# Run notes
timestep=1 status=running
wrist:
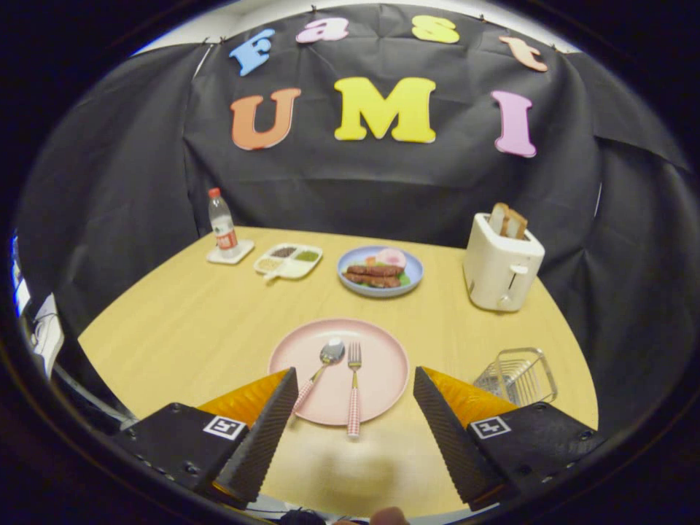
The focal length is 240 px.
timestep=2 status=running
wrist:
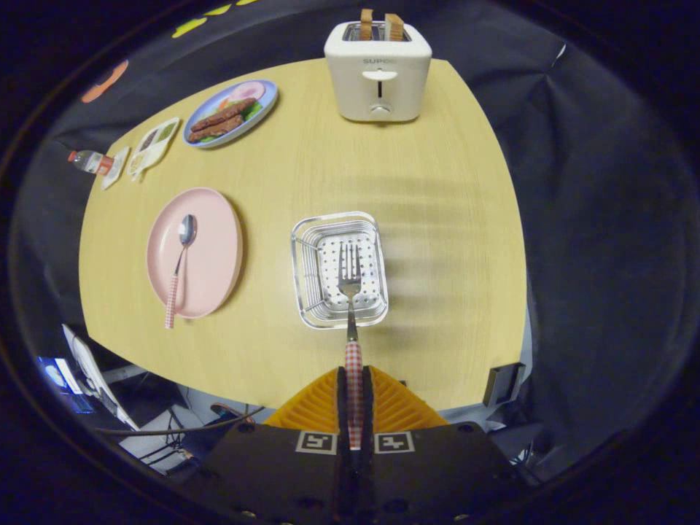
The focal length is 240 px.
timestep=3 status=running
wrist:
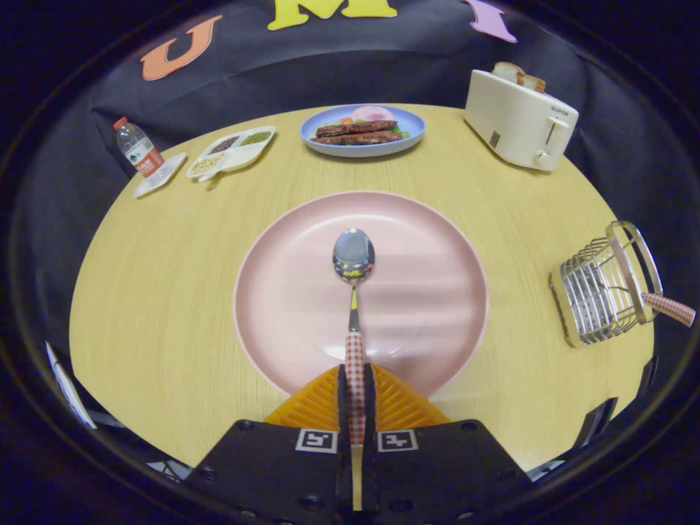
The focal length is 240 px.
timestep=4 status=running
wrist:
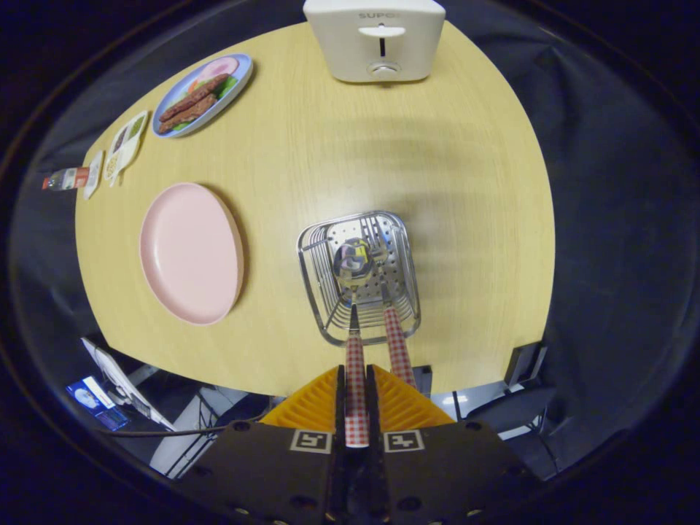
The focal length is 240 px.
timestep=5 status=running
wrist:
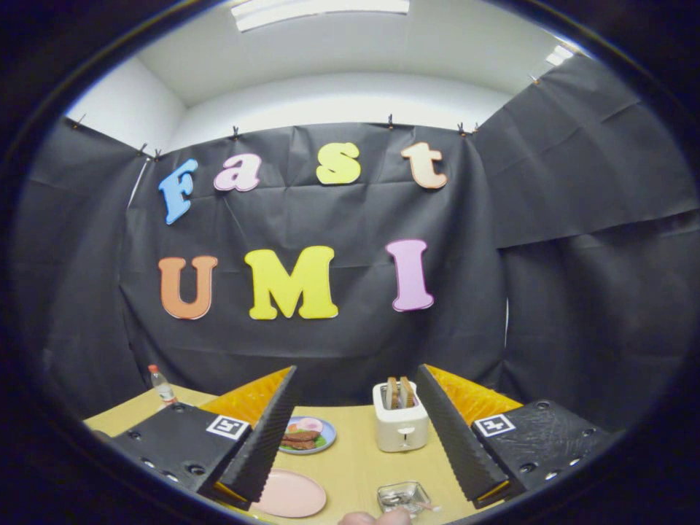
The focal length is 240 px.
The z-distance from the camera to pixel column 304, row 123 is 97.5 cm.
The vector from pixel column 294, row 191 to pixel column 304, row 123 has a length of 47.7 cm.
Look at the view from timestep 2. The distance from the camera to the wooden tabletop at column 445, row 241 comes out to 28.0 cm.
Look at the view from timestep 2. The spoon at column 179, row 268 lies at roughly 30.3 cm from the camera.
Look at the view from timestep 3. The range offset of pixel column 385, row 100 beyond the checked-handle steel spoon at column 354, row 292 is 30.9 cm.
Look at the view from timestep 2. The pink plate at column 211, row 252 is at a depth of 30.0 cm.
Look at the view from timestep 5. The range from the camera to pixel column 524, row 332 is 65.9 cm.
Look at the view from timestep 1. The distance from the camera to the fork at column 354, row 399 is 25.4 cm.
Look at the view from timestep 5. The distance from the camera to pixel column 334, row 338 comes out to 80.8 cm.
